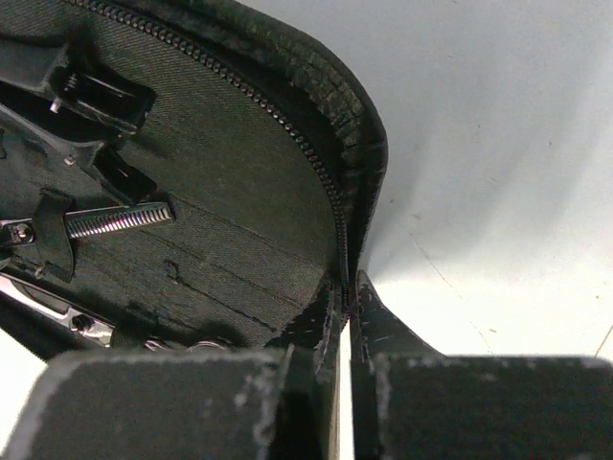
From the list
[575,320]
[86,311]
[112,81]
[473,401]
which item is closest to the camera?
[473,401]

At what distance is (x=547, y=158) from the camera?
0.377 feet

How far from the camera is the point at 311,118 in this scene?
0.13 m

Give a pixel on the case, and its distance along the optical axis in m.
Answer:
(360, 163), 0.130 m

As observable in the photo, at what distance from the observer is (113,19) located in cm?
13.9

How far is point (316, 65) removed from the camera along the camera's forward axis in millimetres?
126

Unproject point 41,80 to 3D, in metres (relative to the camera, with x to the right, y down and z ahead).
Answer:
(-0.089, -0.050, 0.147)

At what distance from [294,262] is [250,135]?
48mm

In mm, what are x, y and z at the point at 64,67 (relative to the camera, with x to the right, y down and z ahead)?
(-82, -55, 148)

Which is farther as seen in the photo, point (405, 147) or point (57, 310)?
point (57, 310)

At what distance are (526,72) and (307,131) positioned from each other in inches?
2.58

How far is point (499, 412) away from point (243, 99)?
12.2cm

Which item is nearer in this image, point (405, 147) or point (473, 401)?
point (473, 401)

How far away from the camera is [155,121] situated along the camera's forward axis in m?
0.15

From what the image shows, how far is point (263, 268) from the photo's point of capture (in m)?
0.16

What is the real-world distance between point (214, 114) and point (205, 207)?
0.04 meters

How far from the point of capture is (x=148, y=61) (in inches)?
5.55

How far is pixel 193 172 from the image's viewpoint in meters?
0.15
